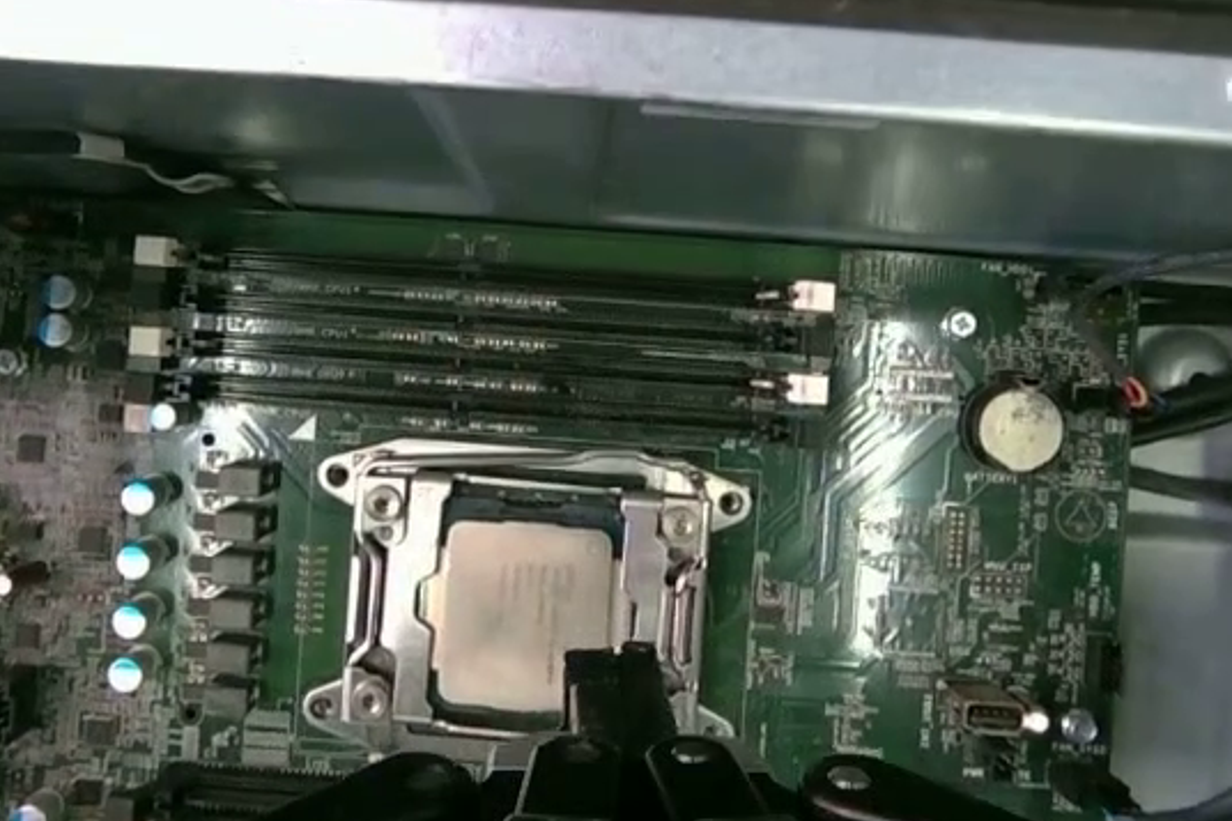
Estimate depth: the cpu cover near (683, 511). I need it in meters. 0.211 meters
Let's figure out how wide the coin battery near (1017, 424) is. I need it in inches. 0.9 inches
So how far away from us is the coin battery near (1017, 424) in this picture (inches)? 8.4 inches
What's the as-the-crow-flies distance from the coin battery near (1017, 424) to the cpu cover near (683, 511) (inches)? 3.2 inches
